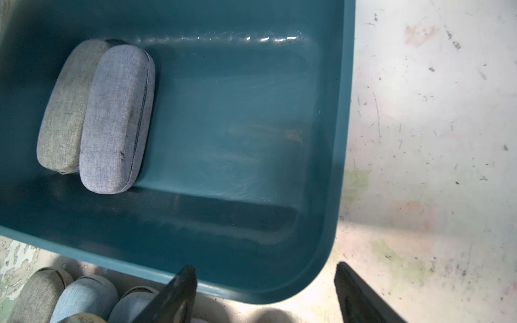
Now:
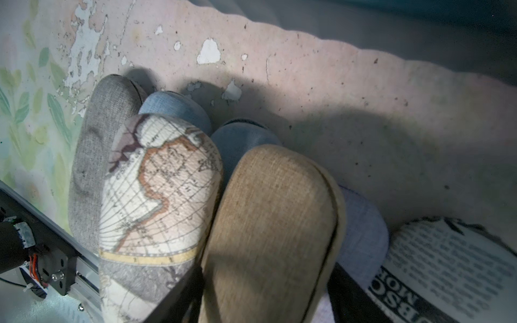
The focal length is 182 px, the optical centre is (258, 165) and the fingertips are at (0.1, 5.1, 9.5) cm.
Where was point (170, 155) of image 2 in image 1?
out of view
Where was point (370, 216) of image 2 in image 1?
out of view
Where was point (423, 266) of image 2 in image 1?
out of view
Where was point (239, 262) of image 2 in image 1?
out of view
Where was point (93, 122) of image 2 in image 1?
[18, 317]
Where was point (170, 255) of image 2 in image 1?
out of view
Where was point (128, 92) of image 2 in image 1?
[53, 284]
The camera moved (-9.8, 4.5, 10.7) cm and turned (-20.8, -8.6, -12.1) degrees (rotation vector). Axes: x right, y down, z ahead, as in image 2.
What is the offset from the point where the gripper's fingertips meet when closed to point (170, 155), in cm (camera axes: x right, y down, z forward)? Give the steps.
Same point in image 1: out of view, so can't triangulate
Estimated depth ≈ 8.8 cm
Right of the camera = (x - centre x) · depth / focal length = (170 - 258) · 8.8 / 182 = -4.3 cm
Down from the camera = (y - centre y) · depth / focal length = (155 - 165) · 8.8 / 182 = -0.5 cm
Offset = (right, down, depth) - fingertips = (-4.3, -0.5, 8.8) - (0.1, 5.1, 9.5) = (-4.4, -5.6, -0.7) cm
Between the fingers? no
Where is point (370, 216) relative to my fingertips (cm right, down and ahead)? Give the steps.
Same point in image 1: out of view, so can't triangulate
Estimated depth ≈ 9.4 cm
Right of the camera = (x - centre x) · depth / focal length = (370 - 258) · 9.4 / 182 = 5.8 cm
Down from the camera = (y - centre y) · depth / focal length = (216 - 165) · 9.4 / 182 = 2.6 cm
Offset = (right, down, depth) - fingertips = (5.8, 2.6, 9.4) - (0.1, 5.1, 9.5) = (5.7, -2.5, -0.1) cm
Between the fingers? no
